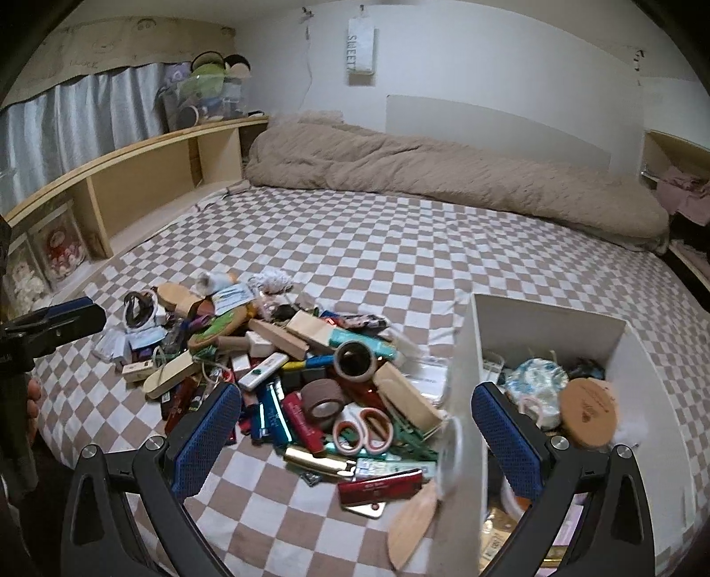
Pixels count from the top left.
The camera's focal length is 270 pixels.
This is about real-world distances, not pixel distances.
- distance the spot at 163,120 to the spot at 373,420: 131 cm
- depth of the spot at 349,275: 54 cm
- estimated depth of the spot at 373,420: 29 cm
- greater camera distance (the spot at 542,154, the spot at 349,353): The spot at 542,154
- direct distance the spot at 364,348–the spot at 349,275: 27 cm
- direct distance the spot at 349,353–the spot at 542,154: 131 cm
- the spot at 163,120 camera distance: 73 cm
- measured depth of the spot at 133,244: 60 cm
